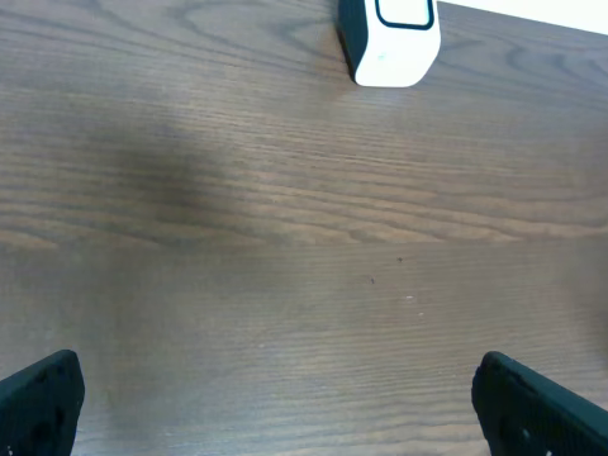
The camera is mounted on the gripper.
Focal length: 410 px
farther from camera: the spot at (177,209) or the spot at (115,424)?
the spot at (177,209)
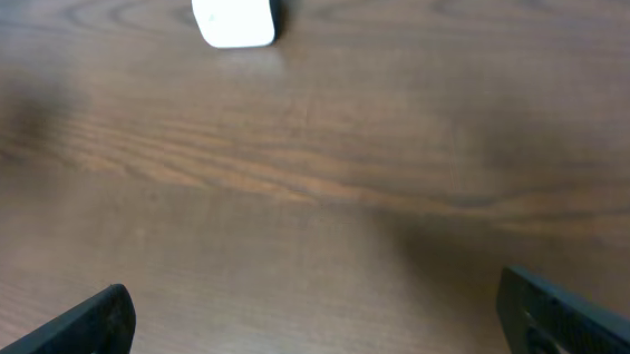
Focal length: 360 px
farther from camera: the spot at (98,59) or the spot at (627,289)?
the spot at (98,59)
